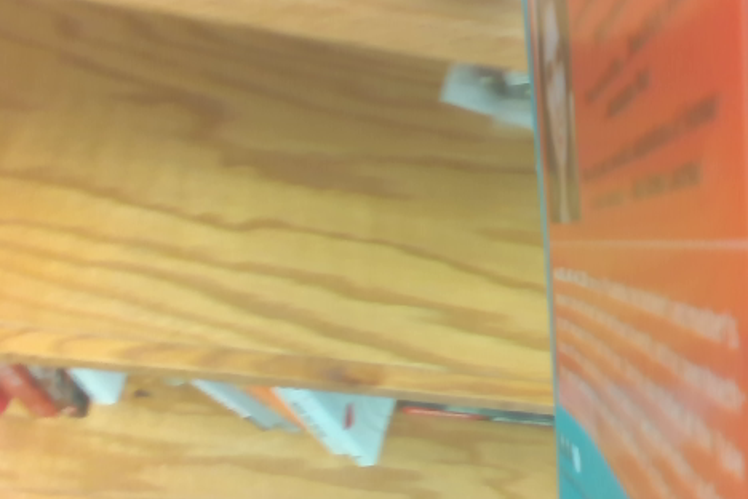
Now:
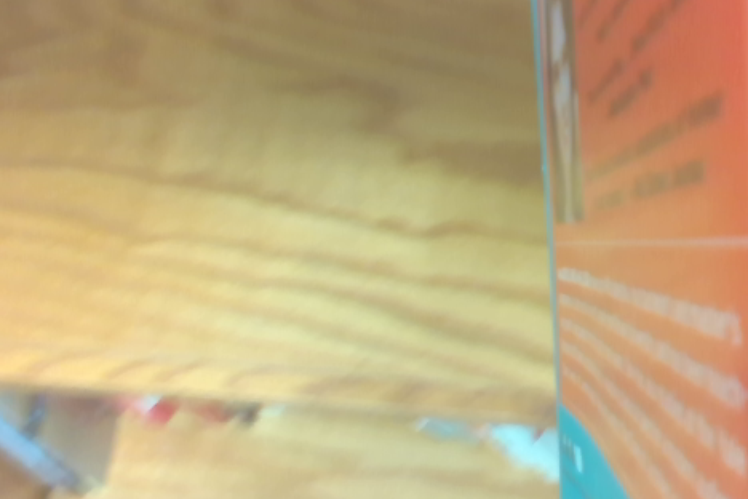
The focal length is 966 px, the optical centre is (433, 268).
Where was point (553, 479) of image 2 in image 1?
[364, 469]
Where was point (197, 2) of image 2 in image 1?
[44, 23]
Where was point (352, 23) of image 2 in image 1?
[183, 49]
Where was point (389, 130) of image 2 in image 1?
[211, 141]
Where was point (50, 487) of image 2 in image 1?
out of view
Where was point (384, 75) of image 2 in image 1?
[209, 95]
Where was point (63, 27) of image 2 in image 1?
out of view
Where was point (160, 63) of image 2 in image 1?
[8, 72]
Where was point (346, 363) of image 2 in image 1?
[161, 332]
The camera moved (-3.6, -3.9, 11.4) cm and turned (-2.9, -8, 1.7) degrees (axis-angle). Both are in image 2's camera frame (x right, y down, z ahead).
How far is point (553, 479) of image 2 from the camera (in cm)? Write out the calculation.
In image 1: (364, 469)
Lens distortion: small
Without the rotation = (364, 469) rotated by (2.9, 8, -1.7) degrees = (504, 418)
Shift in y = 418 - 479 = -61 px
Pixels from centre = 418 - 268 = 150 px
Depth = (focal length × move down - pixels from centre × move ahead) / shift = (966 × (-3.9) - 150 × 11.4) / (-61) = (-3767.4 - 1710) / (-61) = -5477.4 / (-61) = 89.8 cm
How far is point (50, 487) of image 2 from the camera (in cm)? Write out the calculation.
In image 1: out of view, so can't triangulate
Depth ≈ 85.6 cm
